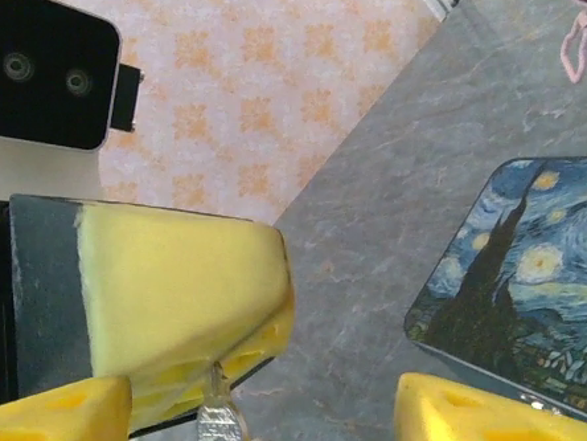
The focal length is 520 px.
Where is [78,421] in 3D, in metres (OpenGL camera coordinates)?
(-0.030, -0.028, -0.072)

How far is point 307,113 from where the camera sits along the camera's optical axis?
75.3 cm

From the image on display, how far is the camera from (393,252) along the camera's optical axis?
468 mm

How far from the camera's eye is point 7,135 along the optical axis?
0.463 ft

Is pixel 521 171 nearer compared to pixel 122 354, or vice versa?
pixel 122 354

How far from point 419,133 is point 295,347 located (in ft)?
0.873

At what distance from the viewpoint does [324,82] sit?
753 millimetres

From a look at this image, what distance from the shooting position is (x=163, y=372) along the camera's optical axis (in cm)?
9.5

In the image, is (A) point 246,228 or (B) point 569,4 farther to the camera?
(B) point 569,4

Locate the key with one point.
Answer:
(220, 431)

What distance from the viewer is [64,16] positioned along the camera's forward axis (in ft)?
0.478

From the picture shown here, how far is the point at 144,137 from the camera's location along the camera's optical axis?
67.1cm

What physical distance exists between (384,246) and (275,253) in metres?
0.396

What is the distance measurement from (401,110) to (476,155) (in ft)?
0.586

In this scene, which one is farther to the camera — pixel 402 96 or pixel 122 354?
pixel 402 96

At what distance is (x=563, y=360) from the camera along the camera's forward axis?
0.720ft

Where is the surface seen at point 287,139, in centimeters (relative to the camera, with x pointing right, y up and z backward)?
(-0.9, 11.7, -74.9)

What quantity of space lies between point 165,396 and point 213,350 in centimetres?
2.0
